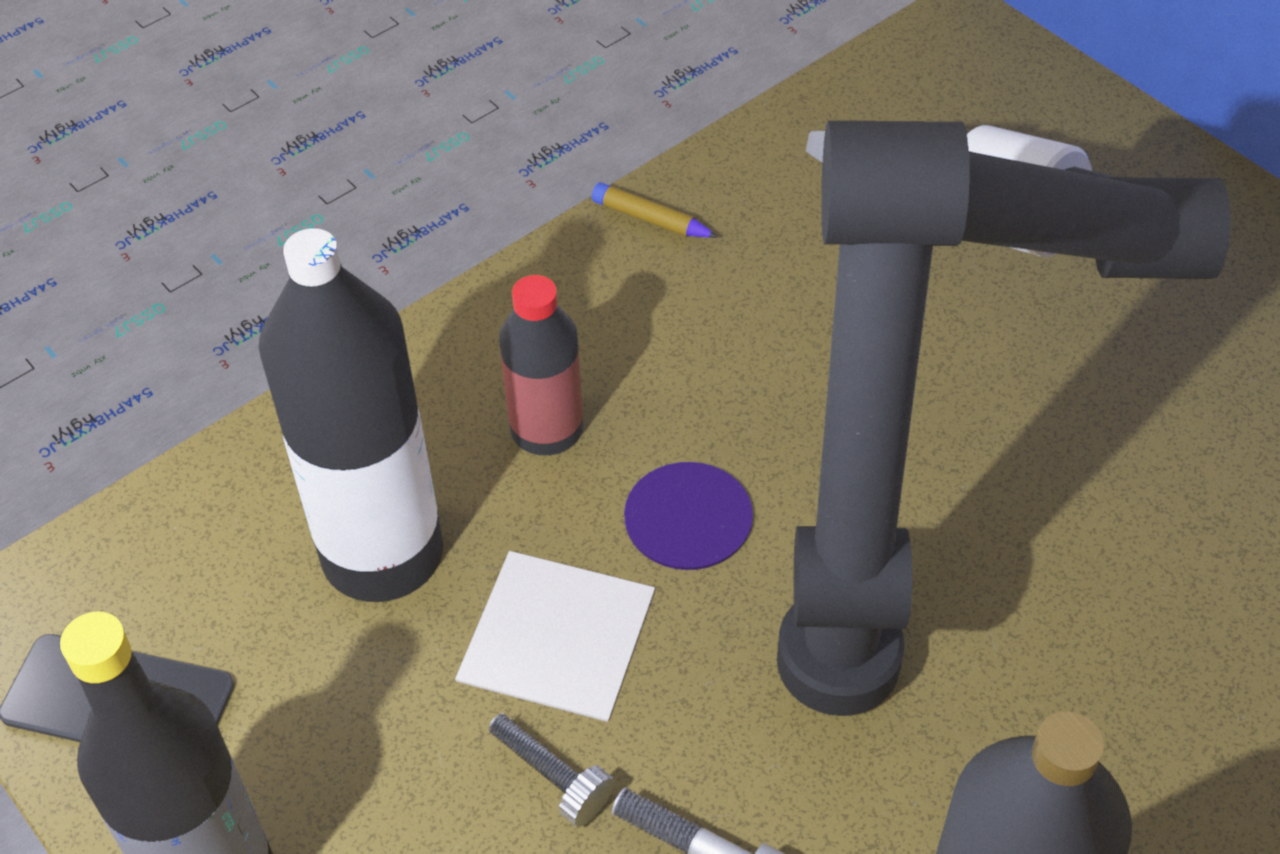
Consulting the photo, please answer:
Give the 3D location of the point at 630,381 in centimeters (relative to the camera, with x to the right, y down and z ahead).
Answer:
(-0.7, -3.5, 133.2)

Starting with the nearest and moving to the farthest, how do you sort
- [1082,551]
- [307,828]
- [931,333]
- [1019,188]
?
[1019,188] < [307,828] < [1082,551] < [931,333]

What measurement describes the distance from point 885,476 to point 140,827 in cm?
45.6

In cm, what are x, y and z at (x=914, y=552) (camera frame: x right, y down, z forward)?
(19.5, 8.9, 123.2)

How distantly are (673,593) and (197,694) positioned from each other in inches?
12.99

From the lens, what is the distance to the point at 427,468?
1.161 meters

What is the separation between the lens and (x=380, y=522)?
114.0 cm

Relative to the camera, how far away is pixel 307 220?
2.293 meters

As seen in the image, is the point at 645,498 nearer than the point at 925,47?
Yes

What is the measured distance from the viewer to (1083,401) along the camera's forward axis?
4.311 feet

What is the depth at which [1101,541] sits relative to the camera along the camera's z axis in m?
1.236

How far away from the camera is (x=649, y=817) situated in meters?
1.082

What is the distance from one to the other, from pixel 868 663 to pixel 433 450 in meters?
0.369

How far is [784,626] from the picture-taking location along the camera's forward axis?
3.796 ft

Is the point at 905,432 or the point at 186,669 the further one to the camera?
the point at 186,669

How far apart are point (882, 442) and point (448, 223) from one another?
4.552 feet

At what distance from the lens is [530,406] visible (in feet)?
4.084
